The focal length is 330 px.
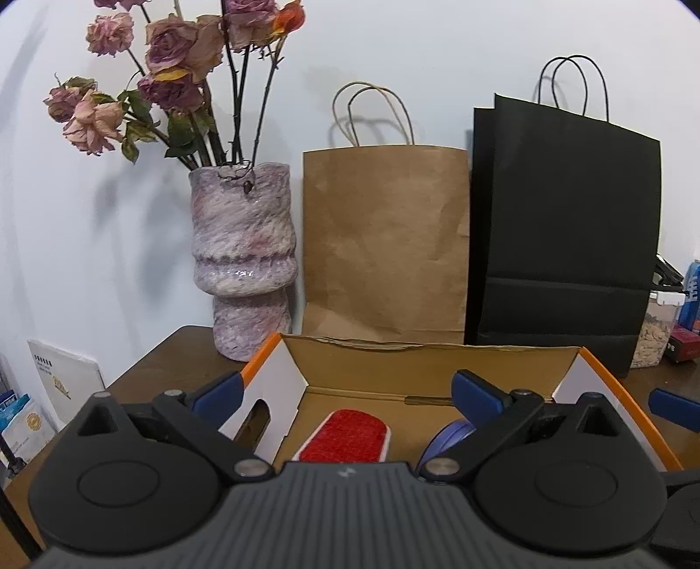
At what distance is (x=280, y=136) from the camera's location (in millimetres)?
411

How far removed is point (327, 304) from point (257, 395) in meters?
0.19

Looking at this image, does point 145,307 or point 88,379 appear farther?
point 88,379

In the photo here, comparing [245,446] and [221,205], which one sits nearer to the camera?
[245,446]

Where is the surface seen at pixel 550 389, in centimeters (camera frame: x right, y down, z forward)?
(22.5, 10.9, 30.2)

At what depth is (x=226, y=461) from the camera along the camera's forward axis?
0.06 meters

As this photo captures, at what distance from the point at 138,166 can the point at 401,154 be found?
440 mm

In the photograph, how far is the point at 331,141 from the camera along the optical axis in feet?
1.33

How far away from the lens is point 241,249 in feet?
1.10

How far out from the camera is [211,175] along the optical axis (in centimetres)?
30.9

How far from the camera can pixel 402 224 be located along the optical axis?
36.3cm

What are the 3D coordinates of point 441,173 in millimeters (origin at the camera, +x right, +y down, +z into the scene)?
(106, -135, 345)

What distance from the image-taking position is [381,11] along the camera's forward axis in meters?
0.33

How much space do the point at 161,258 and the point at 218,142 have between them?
10.79 inches

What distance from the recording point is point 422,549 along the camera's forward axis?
0.123 ft

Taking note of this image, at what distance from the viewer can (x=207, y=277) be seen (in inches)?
13.75

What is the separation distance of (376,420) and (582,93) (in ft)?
1.72

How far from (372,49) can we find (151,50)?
0.29m

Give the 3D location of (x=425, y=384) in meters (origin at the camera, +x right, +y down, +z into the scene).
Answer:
(0.080, 0.096, 0.321)

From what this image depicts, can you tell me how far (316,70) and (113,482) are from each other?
47.6cm

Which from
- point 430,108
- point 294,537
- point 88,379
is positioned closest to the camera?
point 294,537

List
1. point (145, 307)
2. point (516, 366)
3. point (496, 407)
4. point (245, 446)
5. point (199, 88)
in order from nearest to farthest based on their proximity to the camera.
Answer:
point (496, 407)
point (245, 446)
point (199, 88)
point (516, 366)
point (145, 307)

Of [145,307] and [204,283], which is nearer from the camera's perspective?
[204,283]
